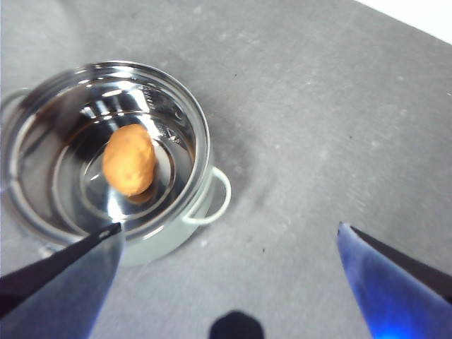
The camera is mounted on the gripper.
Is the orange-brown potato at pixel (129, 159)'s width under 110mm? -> Yes
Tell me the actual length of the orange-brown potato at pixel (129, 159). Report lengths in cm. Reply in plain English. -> The physical length of the orange-brown potato at pixel (129, 159) comes to roughly 9.1cm.
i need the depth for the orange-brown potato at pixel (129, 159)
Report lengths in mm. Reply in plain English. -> The orange-brown potato at pixel (129, 159) sits 389mm from the camera.
